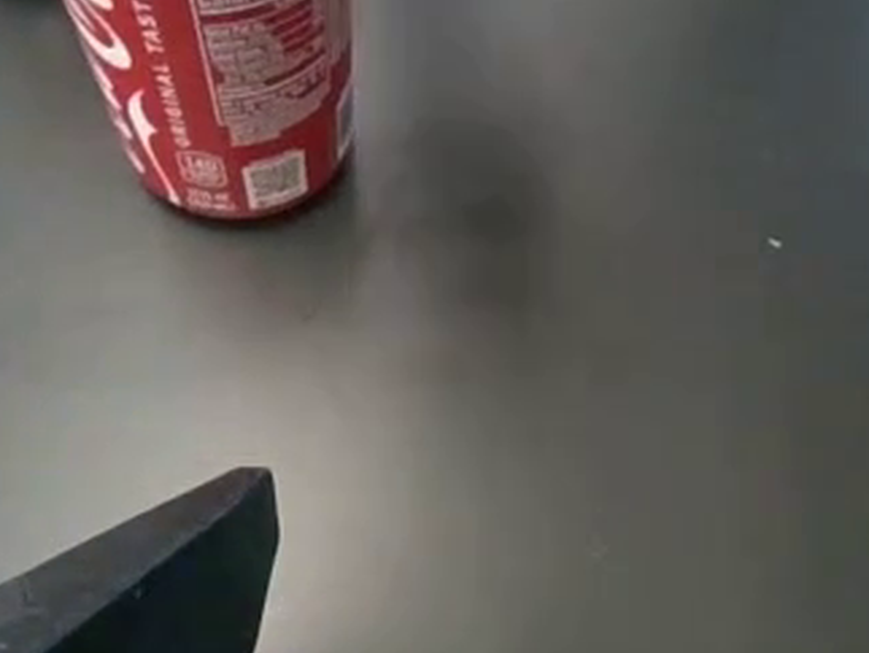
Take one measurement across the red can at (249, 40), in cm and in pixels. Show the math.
Real span ≈ 5.9 cm
Edge pixels: (81, 42), (349, 39)
Apparent span = sqrt((349 - 81)^2 + (42 - 39)^2) = 268 px
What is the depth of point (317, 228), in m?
0.25
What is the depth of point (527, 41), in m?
0.29
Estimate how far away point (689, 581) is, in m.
0.23
